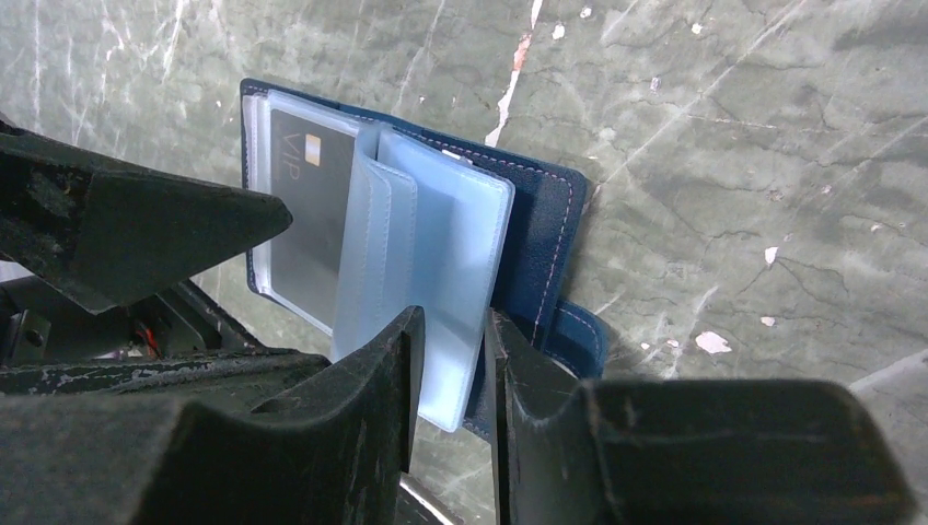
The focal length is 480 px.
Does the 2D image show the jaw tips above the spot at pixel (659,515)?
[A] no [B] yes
B
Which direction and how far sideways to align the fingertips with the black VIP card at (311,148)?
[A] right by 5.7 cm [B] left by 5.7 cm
B
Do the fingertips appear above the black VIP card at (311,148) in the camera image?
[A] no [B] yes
A
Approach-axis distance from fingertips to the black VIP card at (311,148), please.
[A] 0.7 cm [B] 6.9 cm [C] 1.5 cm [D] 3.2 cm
B
